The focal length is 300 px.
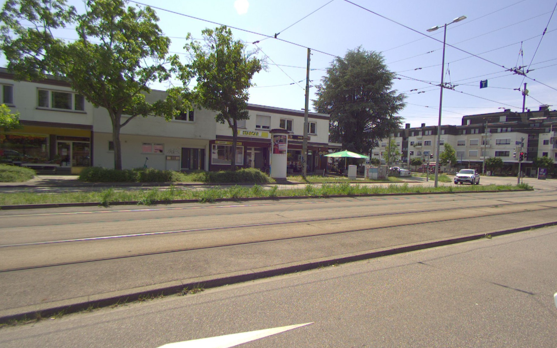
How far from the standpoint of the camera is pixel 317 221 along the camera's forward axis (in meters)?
7.95

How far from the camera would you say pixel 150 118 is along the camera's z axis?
1014 inches

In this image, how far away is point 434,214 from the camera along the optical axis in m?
9.74

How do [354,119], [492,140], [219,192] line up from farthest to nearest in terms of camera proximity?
1. [492,140]
2. [354,119]
3. [219,192]

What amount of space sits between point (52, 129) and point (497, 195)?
31.1m

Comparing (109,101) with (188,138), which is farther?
(188,138)

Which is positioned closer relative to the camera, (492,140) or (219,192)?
(219,192)

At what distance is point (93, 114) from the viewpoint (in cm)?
2359

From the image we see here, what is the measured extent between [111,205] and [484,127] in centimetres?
9122

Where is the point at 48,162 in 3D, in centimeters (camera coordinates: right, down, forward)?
(-1559, -74, 2038)

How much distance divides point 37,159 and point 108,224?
1883 centimetres

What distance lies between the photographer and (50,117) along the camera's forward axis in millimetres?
22281

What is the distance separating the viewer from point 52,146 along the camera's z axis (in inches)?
947

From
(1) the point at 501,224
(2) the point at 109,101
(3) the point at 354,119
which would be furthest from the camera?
(3) the point at 354,119

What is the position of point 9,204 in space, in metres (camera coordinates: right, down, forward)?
(-7.16, 0.79, 7.99)

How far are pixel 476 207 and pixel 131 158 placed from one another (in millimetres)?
25856

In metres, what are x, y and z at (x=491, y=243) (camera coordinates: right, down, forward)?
(4.54, 1.43, 6.52)

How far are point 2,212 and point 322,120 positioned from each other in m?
31.4

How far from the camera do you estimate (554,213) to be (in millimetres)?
10989

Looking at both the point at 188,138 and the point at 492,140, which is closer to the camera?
the point at 188,138

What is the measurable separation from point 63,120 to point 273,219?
73.3 feet

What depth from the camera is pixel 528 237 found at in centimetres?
742

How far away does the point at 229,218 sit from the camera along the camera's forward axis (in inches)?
306
